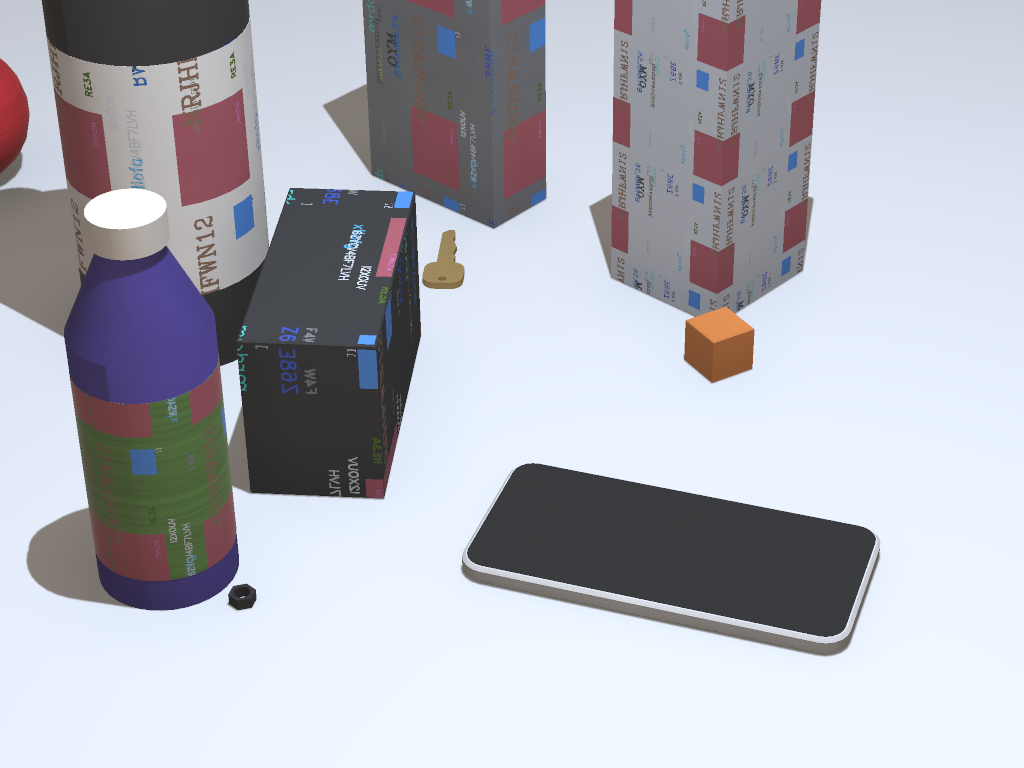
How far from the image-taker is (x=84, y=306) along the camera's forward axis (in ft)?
2.78

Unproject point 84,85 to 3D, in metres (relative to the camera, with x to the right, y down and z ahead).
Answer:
(-0.181, -0.127, 0.973)

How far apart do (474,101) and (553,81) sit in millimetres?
176

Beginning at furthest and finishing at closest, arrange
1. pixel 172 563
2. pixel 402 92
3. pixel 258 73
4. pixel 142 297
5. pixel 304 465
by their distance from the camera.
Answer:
pixel 258 73, pixel 402 92, pixel 304 465, pixel 172 563, pixel 142 297

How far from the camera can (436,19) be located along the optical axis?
3.653 ft

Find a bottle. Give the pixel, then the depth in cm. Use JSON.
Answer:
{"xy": [150, 413], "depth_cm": 85.5}

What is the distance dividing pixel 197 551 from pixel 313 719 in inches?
3.48

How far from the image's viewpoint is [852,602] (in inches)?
35.16

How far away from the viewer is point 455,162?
45.27 inches

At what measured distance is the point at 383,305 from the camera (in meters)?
0.95

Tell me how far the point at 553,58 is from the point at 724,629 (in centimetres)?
51.3

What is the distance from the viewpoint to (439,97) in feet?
3.73

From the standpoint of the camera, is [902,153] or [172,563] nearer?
[172,563]

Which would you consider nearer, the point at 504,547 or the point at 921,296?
the point at 504,547

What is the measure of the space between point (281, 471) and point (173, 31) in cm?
18.9

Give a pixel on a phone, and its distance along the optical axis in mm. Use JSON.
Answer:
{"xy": [675, 557], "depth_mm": 918}

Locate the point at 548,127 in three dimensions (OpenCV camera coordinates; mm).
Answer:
(20, -139, 1243)

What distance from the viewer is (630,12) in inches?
40.41

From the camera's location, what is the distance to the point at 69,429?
1012 mm
